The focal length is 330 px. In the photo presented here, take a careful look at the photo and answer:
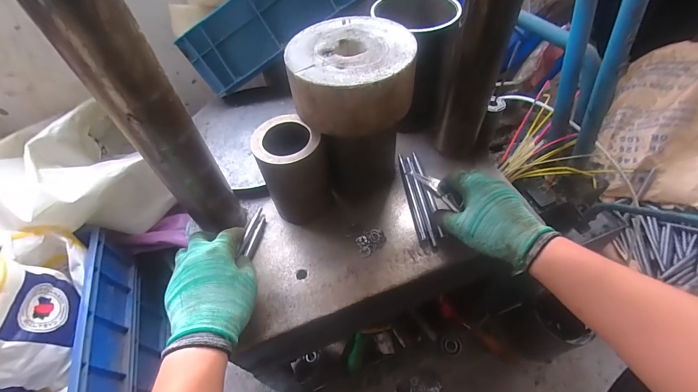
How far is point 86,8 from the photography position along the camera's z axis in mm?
235

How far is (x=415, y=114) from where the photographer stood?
1.884 ft

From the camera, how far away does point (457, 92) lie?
1.542 feet

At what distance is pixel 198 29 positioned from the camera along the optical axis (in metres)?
0.569

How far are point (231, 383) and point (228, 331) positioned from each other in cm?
53.8

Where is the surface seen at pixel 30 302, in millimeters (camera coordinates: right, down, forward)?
(-558, 187, 574)

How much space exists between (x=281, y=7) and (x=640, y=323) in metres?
0.661

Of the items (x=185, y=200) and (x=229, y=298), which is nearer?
(x=229, y=298)

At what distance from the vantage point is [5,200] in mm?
613

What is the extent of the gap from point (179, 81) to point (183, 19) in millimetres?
223

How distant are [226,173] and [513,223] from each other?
0.421m

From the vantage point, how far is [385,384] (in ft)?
2.416

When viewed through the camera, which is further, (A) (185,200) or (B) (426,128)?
(B) (426,128)

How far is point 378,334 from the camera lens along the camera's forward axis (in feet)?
2.529

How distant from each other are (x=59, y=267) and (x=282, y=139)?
0.638m

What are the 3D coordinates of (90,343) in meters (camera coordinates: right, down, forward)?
(-0.461, 0.263, 0.584)

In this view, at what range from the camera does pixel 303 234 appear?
0.479 meters

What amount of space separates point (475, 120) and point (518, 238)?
0.692 ft

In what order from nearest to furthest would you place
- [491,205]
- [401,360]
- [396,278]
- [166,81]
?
1. [166,81]
2. [491,205]
3. [396,278]
4. [401,360]

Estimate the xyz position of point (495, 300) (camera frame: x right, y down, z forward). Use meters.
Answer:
(0.353, 0.251, 0.794)

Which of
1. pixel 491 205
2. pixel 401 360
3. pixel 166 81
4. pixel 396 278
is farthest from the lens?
pixel 401 360

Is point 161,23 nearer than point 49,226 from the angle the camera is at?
No

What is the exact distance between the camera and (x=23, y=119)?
79.8cm
